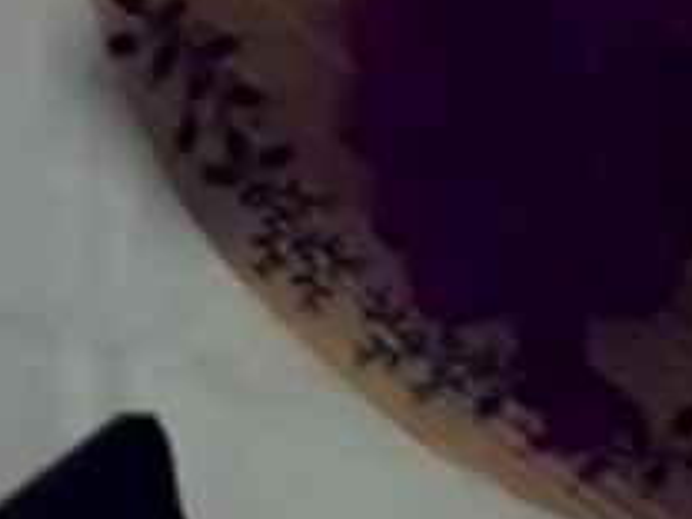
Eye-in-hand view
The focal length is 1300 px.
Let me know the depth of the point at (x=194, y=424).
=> approx. 293 mm
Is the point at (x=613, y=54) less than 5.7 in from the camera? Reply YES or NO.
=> NO
